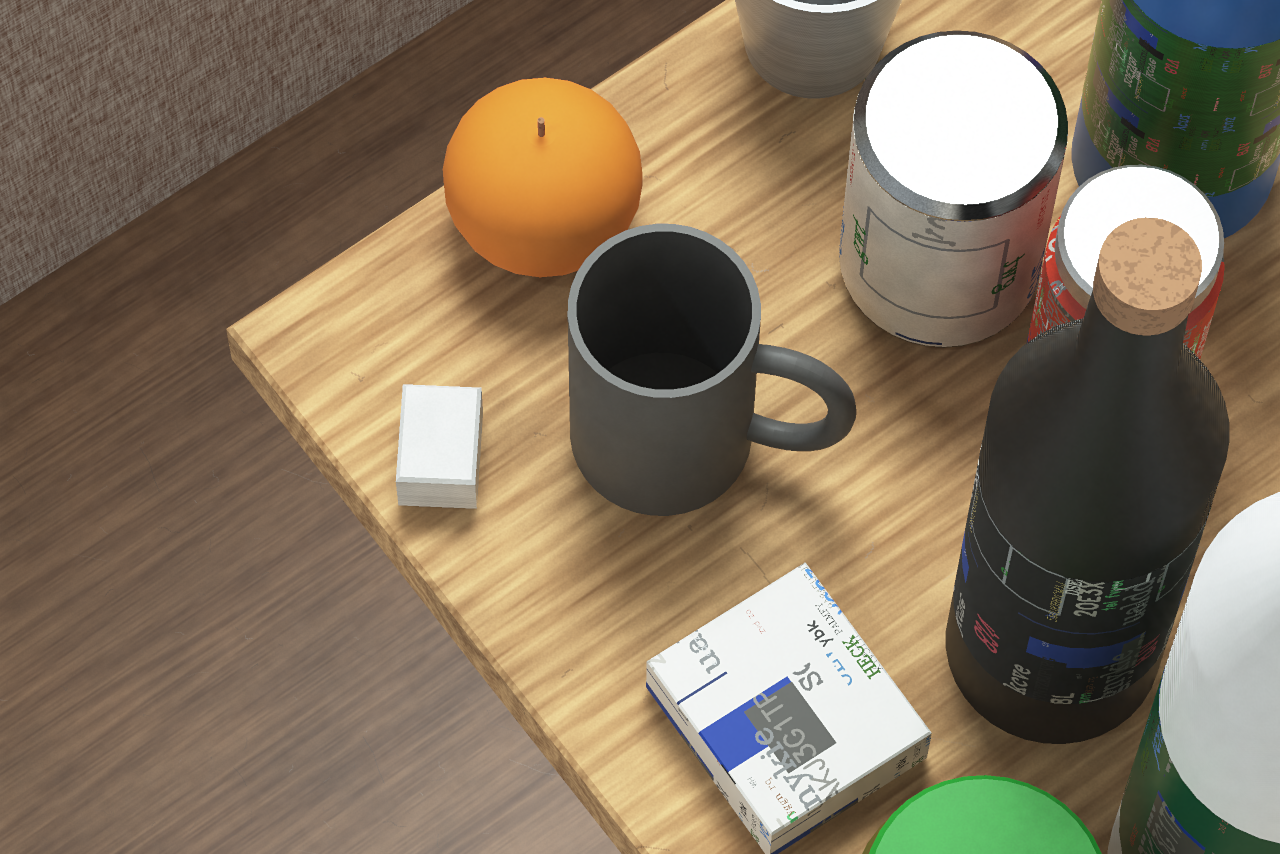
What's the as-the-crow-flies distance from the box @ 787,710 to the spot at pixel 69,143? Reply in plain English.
It's about 0.80 m.
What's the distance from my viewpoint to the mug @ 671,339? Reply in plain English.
1.56 m from the camera.
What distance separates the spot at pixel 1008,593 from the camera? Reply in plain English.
1.41 m, roughly.
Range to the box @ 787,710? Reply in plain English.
It's about 1.49 m away.
